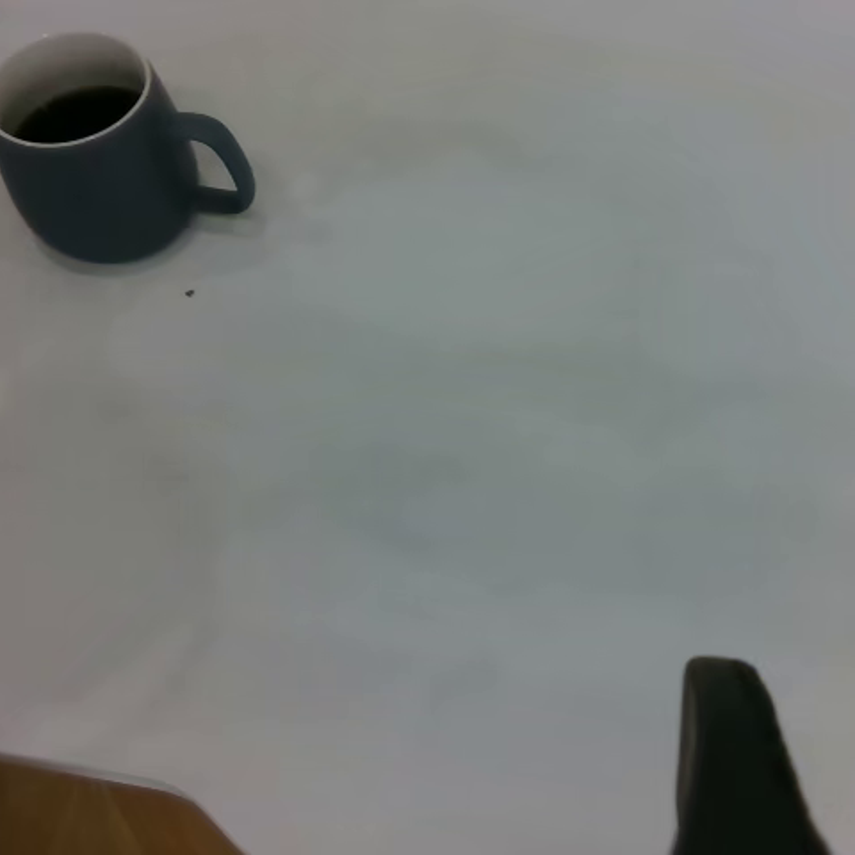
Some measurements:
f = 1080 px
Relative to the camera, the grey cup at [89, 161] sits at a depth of 529 millimetres.
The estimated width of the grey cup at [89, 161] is 97 millimetres.
